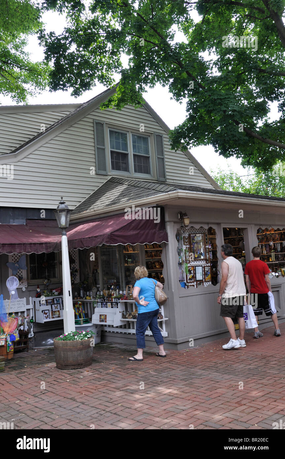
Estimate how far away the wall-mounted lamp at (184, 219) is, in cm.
806.2
